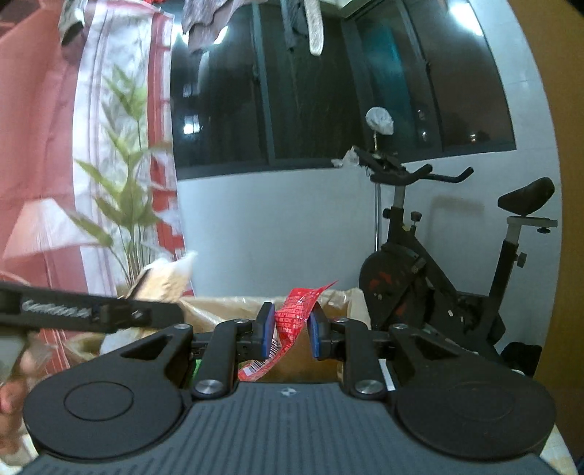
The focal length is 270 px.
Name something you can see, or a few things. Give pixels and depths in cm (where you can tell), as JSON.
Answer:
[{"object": "plant", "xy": [124, 205], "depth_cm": 67.0}, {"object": "blurred cracker pack", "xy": [168, 278], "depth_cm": 18.5}, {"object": "red snack packet", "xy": [294, 311]}]

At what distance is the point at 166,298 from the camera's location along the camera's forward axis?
0.583ft

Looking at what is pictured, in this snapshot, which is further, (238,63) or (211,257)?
(238,63)

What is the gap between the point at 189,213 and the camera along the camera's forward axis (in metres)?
1.140

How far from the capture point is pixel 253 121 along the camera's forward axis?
4.693 feet

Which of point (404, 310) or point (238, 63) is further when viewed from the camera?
point (238, 63)

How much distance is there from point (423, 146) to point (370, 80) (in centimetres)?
67.1

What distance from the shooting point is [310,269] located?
4.699ft

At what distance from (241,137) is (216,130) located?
144 millimetres

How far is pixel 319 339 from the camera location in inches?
3.62

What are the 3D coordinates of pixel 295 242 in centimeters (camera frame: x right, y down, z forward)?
(3.6, 0.4, 139.1)

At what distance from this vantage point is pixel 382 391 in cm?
5.4

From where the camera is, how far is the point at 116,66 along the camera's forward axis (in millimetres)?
586

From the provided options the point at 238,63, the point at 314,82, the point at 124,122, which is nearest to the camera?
the point at 124,122

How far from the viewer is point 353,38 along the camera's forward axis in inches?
62.50

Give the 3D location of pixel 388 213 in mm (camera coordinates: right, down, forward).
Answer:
(478, -131, 1240)

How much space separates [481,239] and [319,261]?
850mm

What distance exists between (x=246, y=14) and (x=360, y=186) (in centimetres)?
137.6
